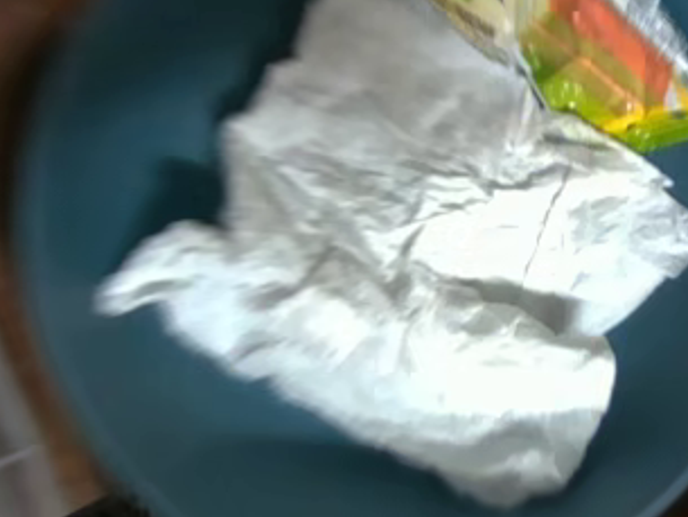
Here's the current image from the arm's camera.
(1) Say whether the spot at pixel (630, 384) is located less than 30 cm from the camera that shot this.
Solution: Yep.
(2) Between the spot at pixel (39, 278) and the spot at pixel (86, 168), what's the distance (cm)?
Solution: 3.1
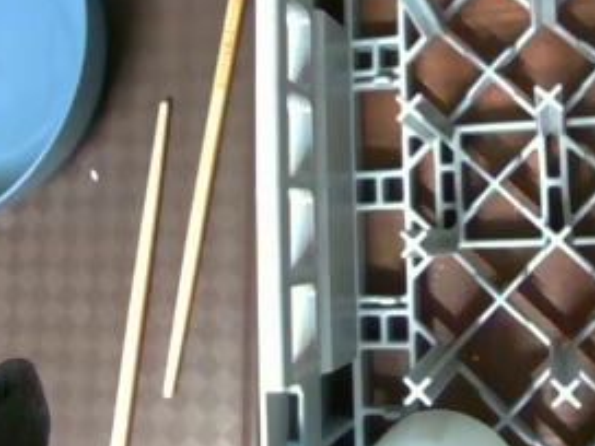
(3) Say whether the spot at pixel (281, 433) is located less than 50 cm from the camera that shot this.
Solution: Yep.
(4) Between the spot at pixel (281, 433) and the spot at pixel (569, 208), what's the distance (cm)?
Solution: 16.1
